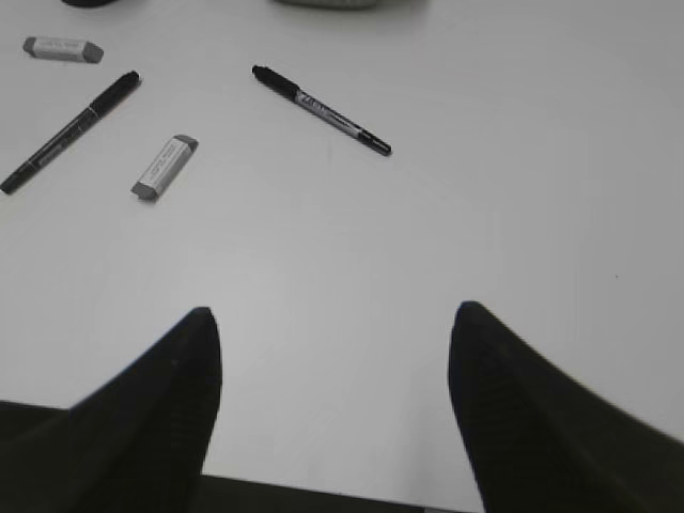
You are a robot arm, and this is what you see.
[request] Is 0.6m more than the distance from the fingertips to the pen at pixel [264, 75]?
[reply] yes
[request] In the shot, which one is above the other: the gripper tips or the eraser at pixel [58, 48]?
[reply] the eraser at pixel [58, 48]
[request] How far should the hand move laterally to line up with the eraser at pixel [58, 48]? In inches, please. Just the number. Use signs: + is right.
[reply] -9.1
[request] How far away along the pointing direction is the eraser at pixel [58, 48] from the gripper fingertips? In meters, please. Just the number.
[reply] 0.380
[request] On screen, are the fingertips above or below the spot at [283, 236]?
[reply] below
